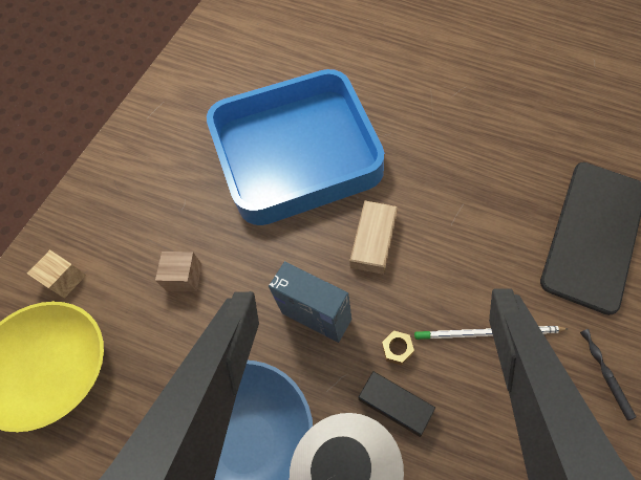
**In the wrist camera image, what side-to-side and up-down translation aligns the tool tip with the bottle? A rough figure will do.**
Left: 2 cm, down: 13 cm

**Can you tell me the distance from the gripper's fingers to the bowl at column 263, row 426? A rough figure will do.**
35 cm

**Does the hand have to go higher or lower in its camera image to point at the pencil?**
Down

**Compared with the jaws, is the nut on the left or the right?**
Right

